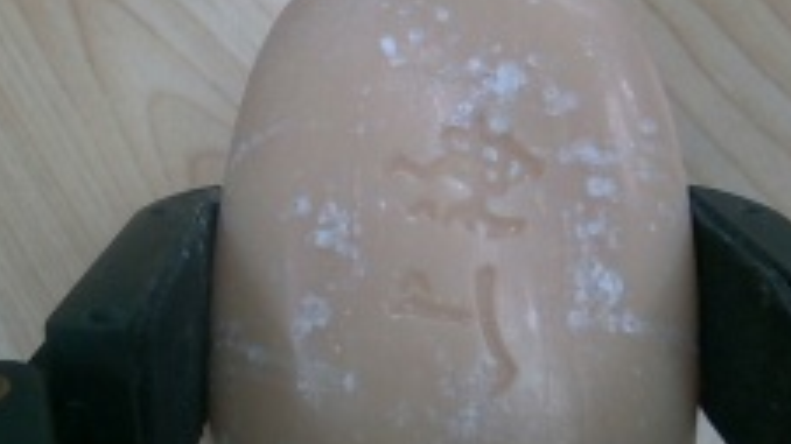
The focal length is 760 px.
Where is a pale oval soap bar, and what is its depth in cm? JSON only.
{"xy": [453, 368], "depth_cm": 6.8}
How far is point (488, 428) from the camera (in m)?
0.066
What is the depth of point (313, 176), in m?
0.074
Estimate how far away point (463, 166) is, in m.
0.072
